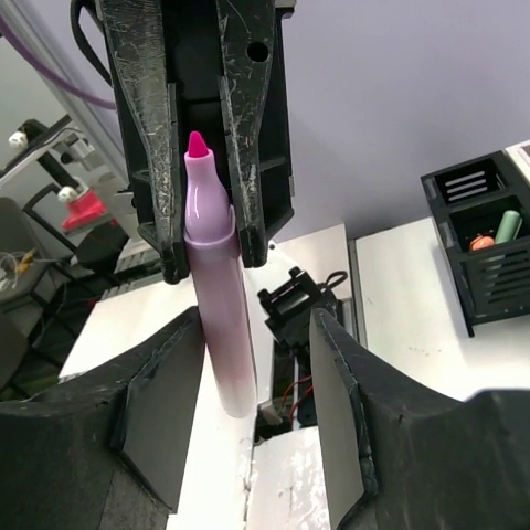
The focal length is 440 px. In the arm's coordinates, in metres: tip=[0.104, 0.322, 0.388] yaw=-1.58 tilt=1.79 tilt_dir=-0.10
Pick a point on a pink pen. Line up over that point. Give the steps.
Pink pen: pixel (211, 236)
Spot straight below the gripper: (256, 317)
Offset right in the image ≈ 0.007 m, after correcting for the viewing angle (in raw pixels, the point is left of the landing spot)
Offset up in the image ≈ -0.012 m, after correcting for the viewing angle (in raw pixels, the point is above the landing spot)
Image right, in the arm's axes = (cos(yaw), sin(yaw)) = (cos(-1.58), sin(-1.58)) = (-0.009, -1.000)
Image up, in the arm's axes = (-sin(yaw), cos(yaw)) = (1.000, -0.009)
Move = offset right × image right + offset up × image up = 0.007 × (-0.009, -1.000) + (-0.012) × (1.000, -0.009) = (-0.012, -0.007) m
Target = tip + move = (0.104, 0.322) + (-0.012, -0.007) = (0.092, 0.315) m
Distance to move = √((-0.012)² + (-0.007)²) = 0.014 m
Lined up already (within 0.02 m)? 0.014 < 0.02, so yes
